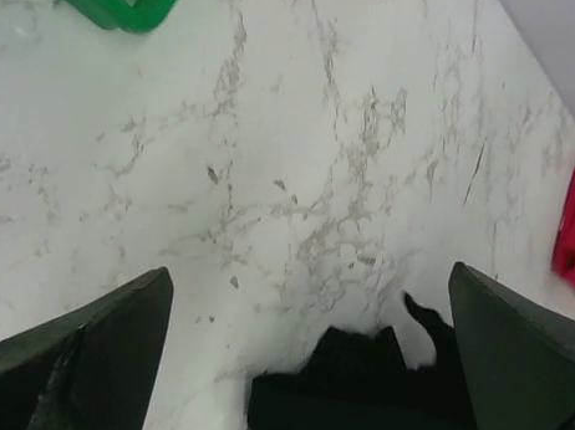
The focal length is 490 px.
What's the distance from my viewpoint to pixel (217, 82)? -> 38 centimetres
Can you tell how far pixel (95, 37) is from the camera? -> 33 centimetres
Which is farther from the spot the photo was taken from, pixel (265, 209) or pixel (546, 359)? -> pixel (265, 209)
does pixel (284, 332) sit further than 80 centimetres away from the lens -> no
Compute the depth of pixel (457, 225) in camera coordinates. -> 57 centimetres
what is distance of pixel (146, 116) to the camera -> 35 centimetres
